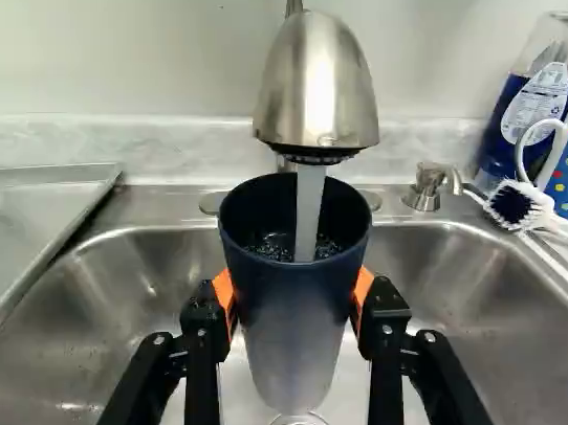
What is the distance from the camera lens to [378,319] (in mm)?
120

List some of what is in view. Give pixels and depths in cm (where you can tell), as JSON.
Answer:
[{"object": "dark blue cup", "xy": [299, 317]}, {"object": "faucet", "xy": [318, 86], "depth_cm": 9.4}]

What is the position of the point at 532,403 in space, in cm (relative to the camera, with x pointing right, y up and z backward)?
(28.1, -21.6, -25.7)

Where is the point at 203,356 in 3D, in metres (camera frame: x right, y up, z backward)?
(-0.036, -0.064, -0.111)

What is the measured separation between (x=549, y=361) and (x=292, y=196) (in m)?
0.340

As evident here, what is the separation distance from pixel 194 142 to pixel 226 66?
118 mm

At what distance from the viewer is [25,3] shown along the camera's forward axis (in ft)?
1.016

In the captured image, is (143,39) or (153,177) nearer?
(143,39)

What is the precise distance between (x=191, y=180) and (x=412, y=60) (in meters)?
0.380

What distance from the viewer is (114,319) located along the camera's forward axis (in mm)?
326

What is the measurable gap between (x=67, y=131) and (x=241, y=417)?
0.473m

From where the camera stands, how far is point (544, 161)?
33.1cm

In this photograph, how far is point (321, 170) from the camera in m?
0.107

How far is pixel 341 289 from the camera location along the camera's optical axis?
10.7 centimetres

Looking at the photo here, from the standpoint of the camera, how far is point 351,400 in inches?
13.32

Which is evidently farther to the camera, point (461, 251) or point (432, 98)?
point (432, 98)

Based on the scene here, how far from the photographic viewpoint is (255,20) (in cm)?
33.2

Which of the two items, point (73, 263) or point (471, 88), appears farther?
point (471, 88)
